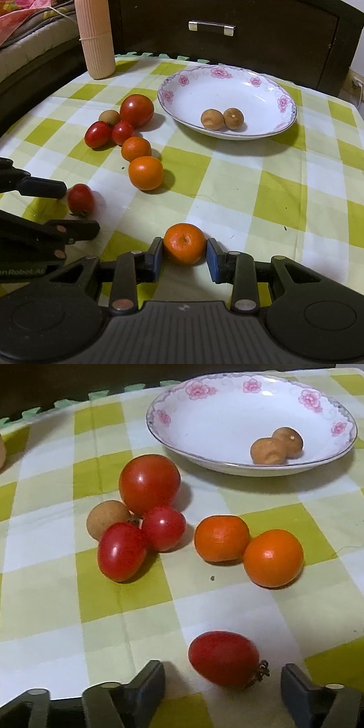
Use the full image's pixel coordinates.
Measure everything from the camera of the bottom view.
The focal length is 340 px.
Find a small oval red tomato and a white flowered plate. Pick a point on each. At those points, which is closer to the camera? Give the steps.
Small oval red tomato: at (224, 658), depth ≈ 14.6 cm
White flowered plate: at (226, 423), depth ≈ 29.6 cm
Comparison: 14.6 < 29.6
Closer: small oval red tomato
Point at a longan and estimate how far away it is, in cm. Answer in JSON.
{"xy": [108, 518], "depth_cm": 20.3}
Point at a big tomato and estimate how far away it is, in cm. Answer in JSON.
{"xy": [149, 484], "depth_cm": 20.7}
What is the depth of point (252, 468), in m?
0.21
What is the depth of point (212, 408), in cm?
30.5
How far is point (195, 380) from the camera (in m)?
0.30
